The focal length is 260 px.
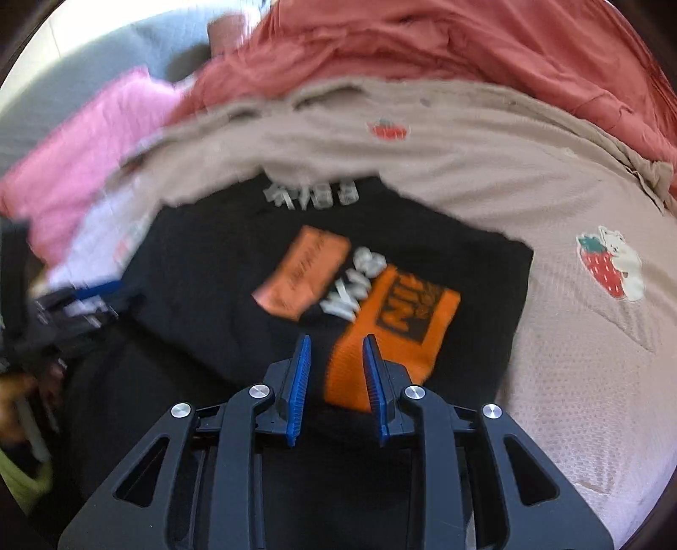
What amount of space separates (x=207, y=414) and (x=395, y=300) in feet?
0.386

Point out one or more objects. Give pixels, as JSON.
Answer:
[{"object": "beige blanket", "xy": [571, 360]}]

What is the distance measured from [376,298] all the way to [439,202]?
121mm

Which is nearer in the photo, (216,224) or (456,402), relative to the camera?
(456,402)

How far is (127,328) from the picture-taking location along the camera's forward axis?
0.188m

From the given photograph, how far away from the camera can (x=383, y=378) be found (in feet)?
0.286

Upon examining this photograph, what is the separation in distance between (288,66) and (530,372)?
0.592 meters

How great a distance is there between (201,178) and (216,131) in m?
0.185

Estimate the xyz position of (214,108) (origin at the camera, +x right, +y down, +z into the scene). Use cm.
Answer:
(-30.7, -42.7, 49.9)

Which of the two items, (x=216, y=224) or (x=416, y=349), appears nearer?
(x=416, y=349)

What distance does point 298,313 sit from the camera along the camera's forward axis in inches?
6.40

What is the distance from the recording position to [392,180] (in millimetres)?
240

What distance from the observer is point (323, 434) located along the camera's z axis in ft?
0.406

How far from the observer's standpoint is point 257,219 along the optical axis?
0.237 m

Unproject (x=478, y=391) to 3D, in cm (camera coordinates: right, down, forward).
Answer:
(7.8, 6.2, 11.7)

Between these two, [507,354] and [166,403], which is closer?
[507,354]

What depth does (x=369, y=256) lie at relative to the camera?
0.571 ft

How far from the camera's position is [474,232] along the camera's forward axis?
0.584 feet
